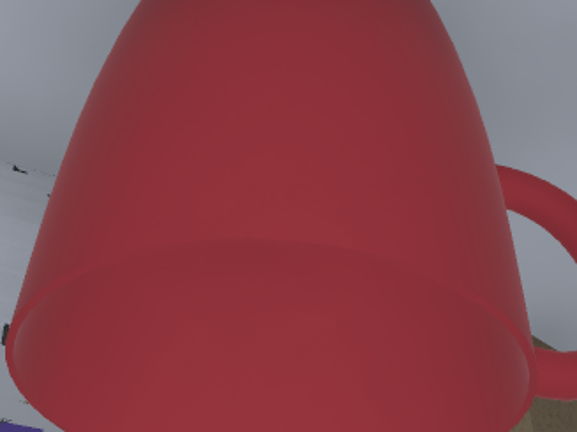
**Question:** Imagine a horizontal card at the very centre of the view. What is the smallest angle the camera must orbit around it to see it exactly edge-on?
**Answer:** 40 degrees

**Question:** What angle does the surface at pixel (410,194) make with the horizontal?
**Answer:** 89 degrees

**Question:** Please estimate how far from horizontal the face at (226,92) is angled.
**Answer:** 88 degrees

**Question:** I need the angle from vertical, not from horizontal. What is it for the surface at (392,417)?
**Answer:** 1 degree

